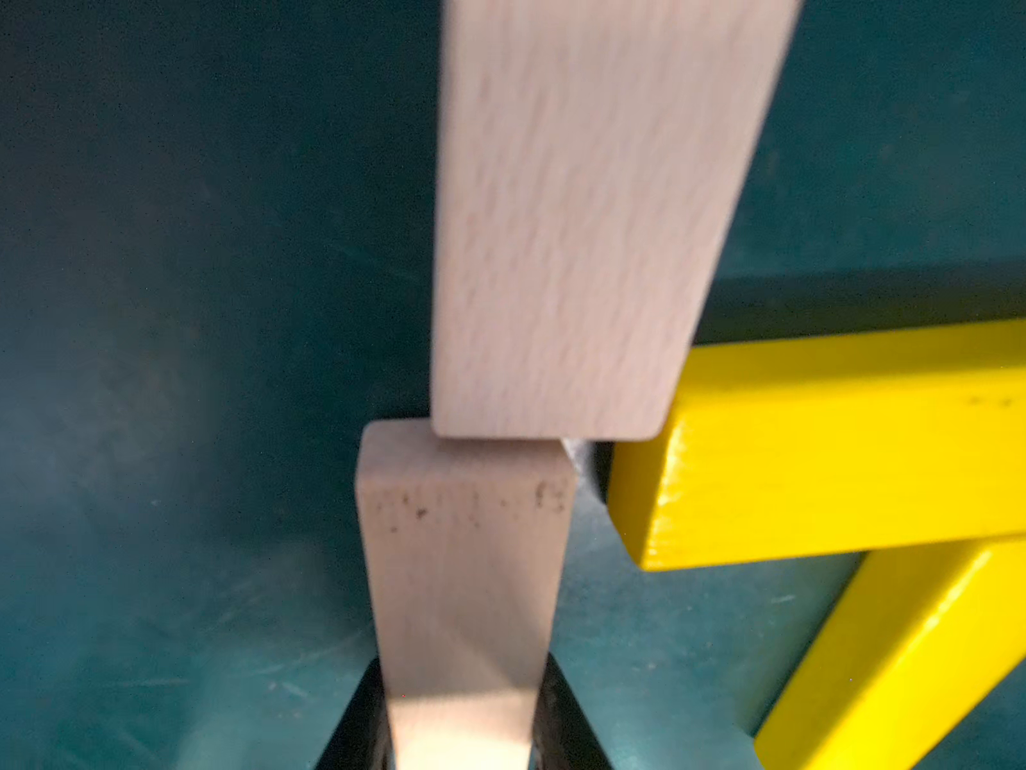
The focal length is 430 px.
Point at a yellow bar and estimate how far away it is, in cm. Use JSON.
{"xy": [849, 442], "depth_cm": 5.8}
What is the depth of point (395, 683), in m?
0.074
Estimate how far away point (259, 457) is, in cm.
6.7
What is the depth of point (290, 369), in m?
0.060
